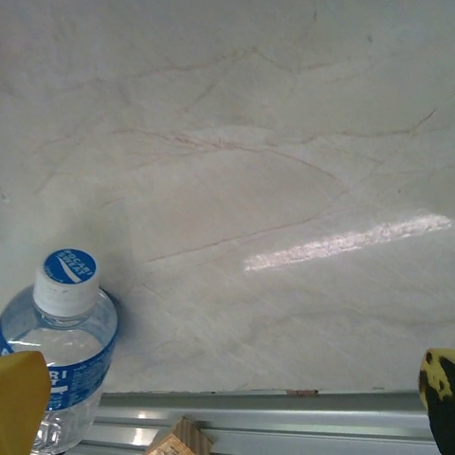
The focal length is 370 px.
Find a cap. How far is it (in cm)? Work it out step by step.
Position in the image: (65, 289)
Endpoints: (66, 249), (66, 317)
Size in pixels = 317 - 249 = 68 px
Real size ≈ 3.4 cm
Distance from the camera = focal length × real size / size in pixels = 370 × 3.4 / 68 = 18.5 cm
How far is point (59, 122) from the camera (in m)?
0.192
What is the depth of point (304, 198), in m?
0.151
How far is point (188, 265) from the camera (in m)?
0.195
